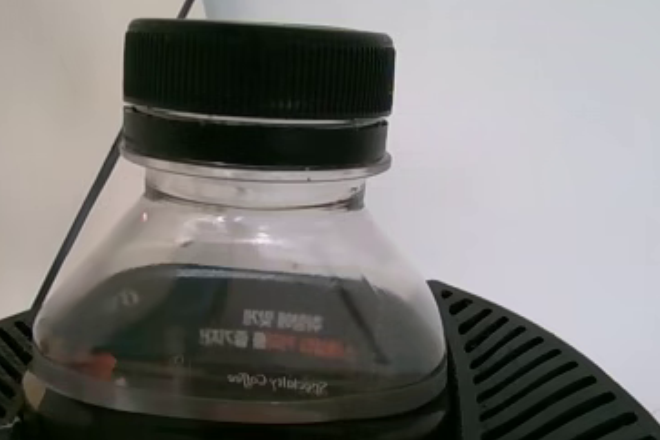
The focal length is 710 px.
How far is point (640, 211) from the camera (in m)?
0.73
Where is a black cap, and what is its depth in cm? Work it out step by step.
Position in the image: (282, 75)
Opposite edges: (252, 166), (261, 25)
Size in pixels = √((261 - 252)² + (166 - 25)²) = 141 px
Real size ≈ 1.7 cm
Depth = focal length · real size / size in pixels = 710 · 1.7 / 141 = 8.6 cm
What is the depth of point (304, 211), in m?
0.10
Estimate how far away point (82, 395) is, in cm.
8.8
